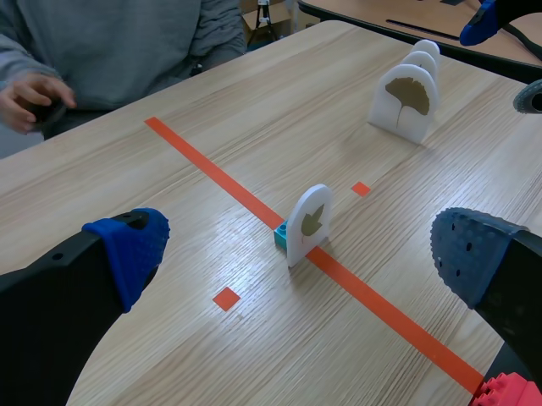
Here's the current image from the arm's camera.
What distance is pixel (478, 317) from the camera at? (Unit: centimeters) around 31.0 cm
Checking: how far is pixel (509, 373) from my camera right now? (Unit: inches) around 10.9 in
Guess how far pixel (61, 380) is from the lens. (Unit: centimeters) around 7.1 cm
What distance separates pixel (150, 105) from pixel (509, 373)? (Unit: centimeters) around 58.3 cm
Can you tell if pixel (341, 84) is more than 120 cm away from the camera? no
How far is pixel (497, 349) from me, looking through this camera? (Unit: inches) around 11.5 in
